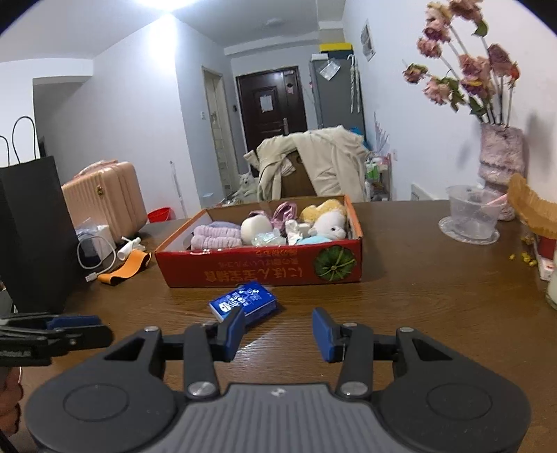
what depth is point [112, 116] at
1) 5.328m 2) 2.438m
2) 2.438m
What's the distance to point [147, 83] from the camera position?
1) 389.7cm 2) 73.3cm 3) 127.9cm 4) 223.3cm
4) 223.3cm
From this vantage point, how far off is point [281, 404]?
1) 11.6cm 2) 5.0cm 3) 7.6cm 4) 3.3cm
2) 5.0cm
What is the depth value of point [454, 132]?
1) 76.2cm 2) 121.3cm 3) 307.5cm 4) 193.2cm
1) 76.2cm
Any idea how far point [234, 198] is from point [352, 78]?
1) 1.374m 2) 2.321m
2) 2.321m
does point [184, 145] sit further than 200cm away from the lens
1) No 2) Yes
2) Yes
